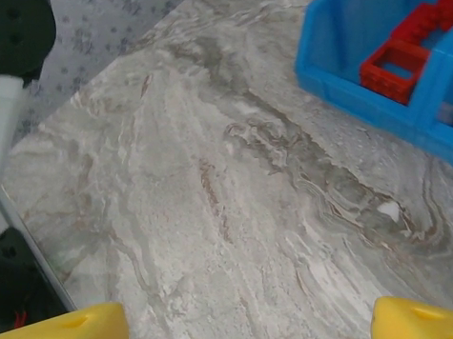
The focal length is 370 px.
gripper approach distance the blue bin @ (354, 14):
390 mm.
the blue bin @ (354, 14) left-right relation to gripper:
Right.
